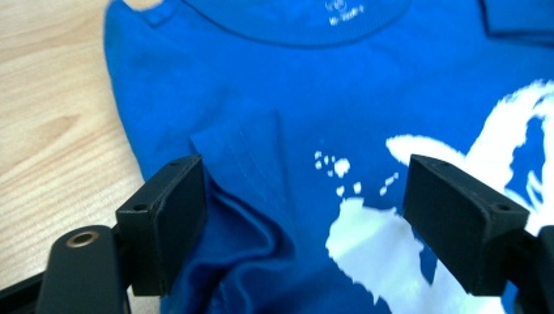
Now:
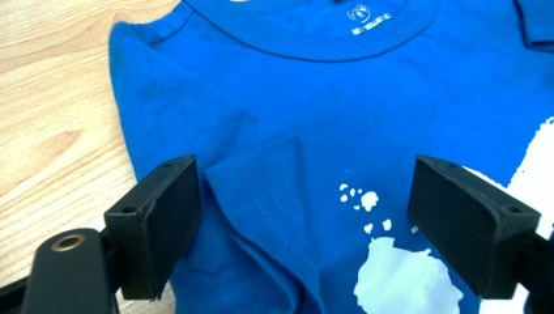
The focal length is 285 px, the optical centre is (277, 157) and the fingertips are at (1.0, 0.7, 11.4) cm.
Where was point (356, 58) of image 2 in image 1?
[332, 44]
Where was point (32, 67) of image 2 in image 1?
[30, 57]
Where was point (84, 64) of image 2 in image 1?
[81, 55]
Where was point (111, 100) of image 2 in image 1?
[107, 86]
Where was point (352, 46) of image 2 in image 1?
[329, 33]
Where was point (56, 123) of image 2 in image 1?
[54, 109]
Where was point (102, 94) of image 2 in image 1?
[99, 82]
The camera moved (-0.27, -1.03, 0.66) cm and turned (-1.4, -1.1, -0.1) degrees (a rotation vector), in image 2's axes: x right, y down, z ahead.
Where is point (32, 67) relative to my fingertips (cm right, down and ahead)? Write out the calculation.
Match in image 1: (30, 57)
Lens distortion: small
Corrected for the turn = (30, 57) rotated by (1.4, 1.1, 0.1) degrees = (37, 50)
Shift in y = 50 - 67 = -17 px
Pixels from centre = 50 - 157 = -107 px
Depth = (focal length * move down - pixels from centre * move ahead) / shift = (285 * (-1.03) - (-107) * 0.66) / (-17) = (-293.55 - (-70.62)) / (-17) = -222.93 / (-17) = 13.1 cm
Right of the camera: about -11.4 cm
Down from the camera: about -4.2 cm
From the fingertips = (right, down, depth) - fingertips = (-11.4, -4.2, 13.1) - (1.0, 0.7, 11.4) = (-12.4, -4.9, 1.7) cm
Would closing now pinch that exact spot? no
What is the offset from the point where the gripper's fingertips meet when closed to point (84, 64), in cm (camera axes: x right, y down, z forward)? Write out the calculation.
Match in image 1: (81, 55)
Lens distortion: small
Corrected for the turn = (81, 55) rotated by (1.4, 1.1, 0.1) degrees = (87, 48)
Shift in y = 48 - 64 = -16 px
Pixels from centre = 48 - 157 = -109 px
Depth = (focal length * move down - pixels from centre * move ahead) / shift = (285 * (-1.03) - (-109) * 0.66) / (-16) = (-293.55 - (-71.94)) / (-16) = -221.61 / (-16) = 13.9 cm
Right of the camera = (x - centre x) * depth / focal length = (84 - 277) * 13.9 / 285 = -9.4 cm
Down from the camera = (y - centre y) * depth / focal length = (64 - 157) * 13.9 / 285 = -4.5 cm
From the fingertips = (right, down, depth) - fingertips = (-9.4, -4.5, 13.9) - (1.0, 0.7, 11.4) = (-10.4, -5.2, 2.5) cm
Would closing now pinch that exact spot? no
